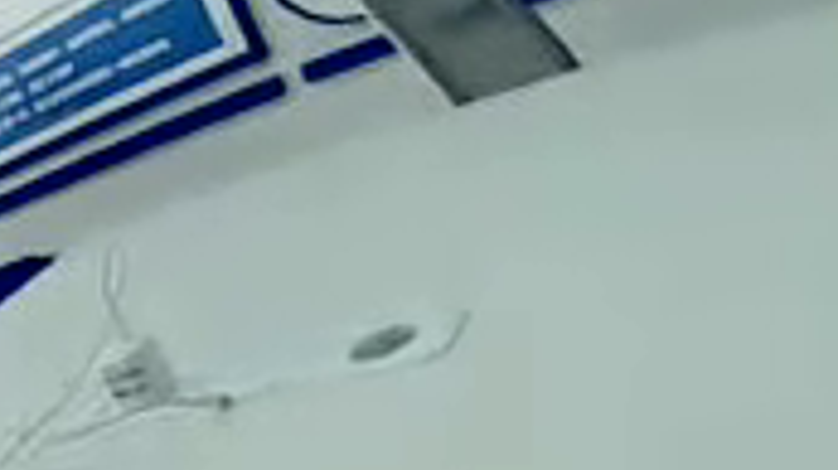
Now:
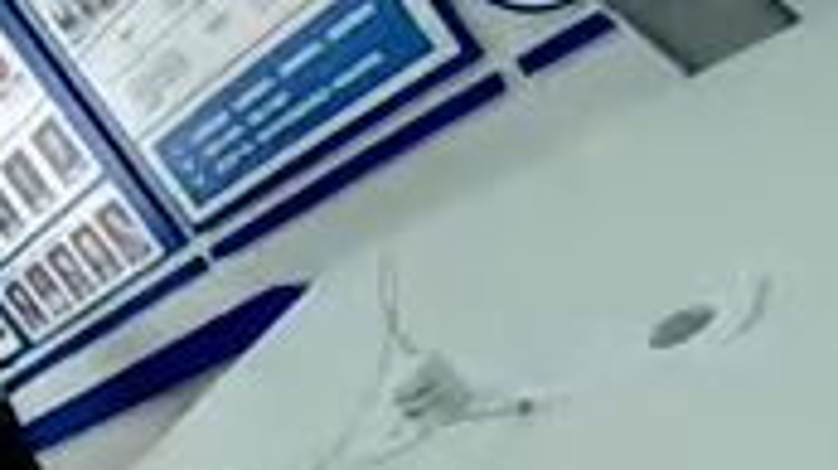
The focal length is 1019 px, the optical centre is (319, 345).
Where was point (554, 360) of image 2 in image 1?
[260, 360]
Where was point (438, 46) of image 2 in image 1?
[226, 41]
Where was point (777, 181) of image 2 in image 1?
[503, 220]
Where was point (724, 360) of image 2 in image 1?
[414, 379]
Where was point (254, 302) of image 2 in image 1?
[5, 269]
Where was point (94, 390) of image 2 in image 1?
out of view
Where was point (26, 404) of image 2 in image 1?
out of view
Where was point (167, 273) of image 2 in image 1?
out of view
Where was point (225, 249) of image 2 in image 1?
out of view
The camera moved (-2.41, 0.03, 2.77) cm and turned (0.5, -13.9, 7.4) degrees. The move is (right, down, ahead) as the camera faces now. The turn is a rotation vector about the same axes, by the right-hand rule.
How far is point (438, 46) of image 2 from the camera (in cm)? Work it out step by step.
Same point in image 1: (226, 41)
Lens distortion: too large to triangulate
Depth by eye ≈ 243.9 cm
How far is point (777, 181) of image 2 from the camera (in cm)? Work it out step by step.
Same point in image 1: (503, 220)
Lens distortion: too large to triangulate
Depth by eye ≈ 61.5 cm
